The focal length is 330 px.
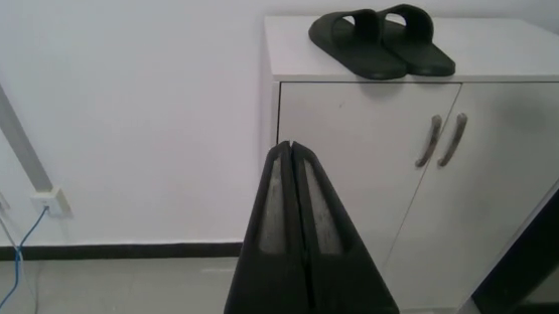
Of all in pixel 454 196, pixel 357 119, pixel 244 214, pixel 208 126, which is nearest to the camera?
pixel 357 119

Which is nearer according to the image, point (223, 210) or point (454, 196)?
point (454, 196)

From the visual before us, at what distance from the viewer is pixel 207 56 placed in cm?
72.9

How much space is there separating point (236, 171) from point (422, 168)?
0.505 meters

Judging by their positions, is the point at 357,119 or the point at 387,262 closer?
the point at 357,119

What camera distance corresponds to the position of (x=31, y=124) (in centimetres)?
76.7

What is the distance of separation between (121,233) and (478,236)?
1001mm

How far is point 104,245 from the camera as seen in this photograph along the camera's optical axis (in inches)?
40.74

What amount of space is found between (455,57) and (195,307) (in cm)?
95.0

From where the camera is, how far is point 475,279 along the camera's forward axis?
832 mm

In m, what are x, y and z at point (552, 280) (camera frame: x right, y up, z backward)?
(0.702, -0.318, -0.855)

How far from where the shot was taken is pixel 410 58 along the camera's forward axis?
1.562ft

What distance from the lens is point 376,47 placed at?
0.507 m

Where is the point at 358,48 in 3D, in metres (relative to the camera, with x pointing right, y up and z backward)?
(0.116, 0.162, -0.499)

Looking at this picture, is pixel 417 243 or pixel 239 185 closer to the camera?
pixel 417 243

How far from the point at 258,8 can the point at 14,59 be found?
1.771 feet

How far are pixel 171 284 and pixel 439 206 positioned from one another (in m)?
0.834

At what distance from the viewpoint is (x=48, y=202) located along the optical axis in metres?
0.881

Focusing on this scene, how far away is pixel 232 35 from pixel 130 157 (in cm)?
42.4

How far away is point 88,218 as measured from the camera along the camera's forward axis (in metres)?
0.968

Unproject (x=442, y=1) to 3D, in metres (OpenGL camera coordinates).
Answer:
(0.356, 0.341, -0.737)

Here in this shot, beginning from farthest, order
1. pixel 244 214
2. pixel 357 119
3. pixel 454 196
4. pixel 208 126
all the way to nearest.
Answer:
pixel 244 214, pixel 208 126, pixel 454 196, pixel 357 119

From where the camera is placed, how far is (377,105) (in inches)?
19.45
